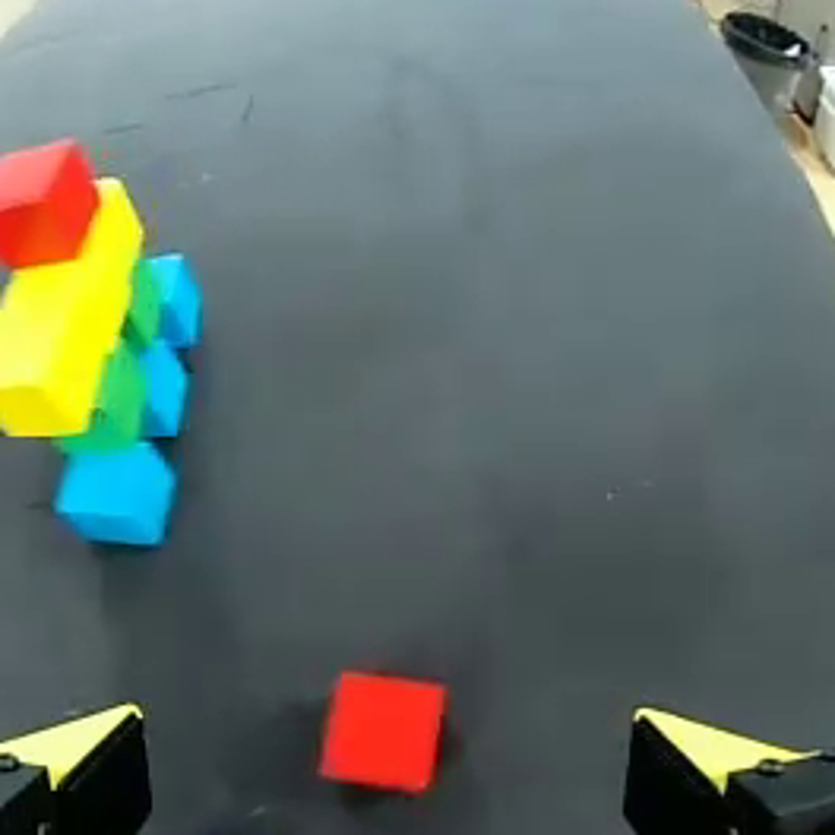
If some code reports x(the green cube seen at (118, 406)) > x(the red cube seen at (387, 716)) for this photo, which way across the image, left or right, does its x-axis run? left
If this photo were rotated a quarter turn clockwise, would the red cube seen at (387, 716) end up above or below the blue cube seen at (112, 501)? below
